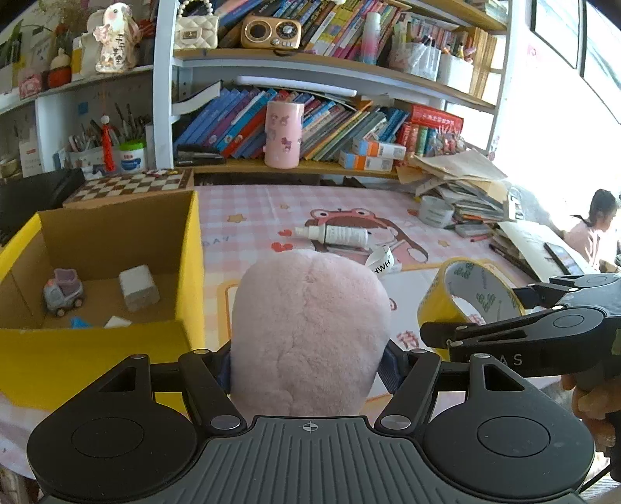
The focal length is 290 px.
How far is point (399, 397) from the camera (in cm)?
7.0
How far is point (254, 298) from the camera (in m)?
0.106
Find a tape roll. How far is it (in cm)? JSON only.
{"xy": [466, 278], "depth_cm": 23.4}
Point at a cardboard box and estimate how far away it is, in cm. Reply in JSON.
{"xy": [175, 331], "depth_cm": 15.5}
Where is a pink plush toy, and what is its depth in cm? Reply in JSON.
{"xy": [311, 315], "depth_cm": 10.1}
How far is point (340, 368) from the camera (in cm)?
9.7
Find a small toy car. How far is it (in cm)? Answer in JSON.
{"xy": [63, 291], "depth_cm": 25.7}
